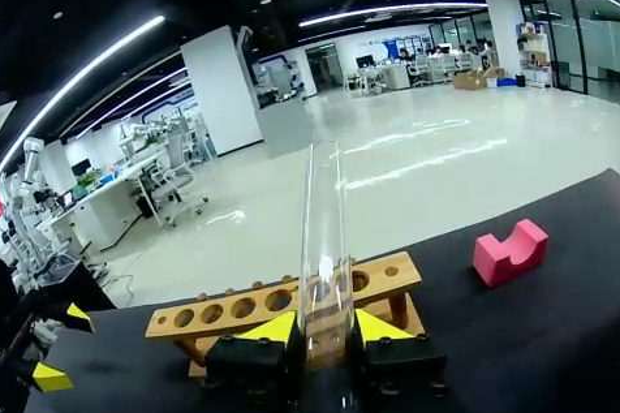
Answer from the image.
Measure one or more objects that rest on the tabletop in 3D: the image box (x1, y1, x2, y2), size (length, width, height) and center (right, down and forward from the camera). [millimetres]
1. pink block: [473, 219, 548, 287]; [88, 37, 38]; [210, 53, 229] mm

